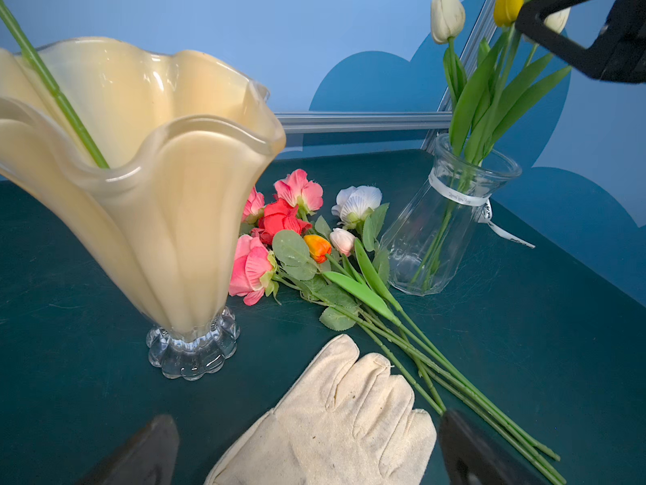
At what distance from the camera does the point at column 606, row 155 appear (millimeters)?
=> about 546 millimeters
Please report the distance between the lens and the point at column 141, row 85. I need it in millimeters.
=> about 172 millimeters
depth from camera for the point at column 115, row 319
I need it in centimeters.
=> about 26.7 centimeters
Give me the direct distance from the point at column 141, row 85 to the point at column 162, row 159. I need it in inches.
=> about 4.3 inches
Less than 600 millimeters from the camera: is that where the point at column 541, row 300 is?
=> yep
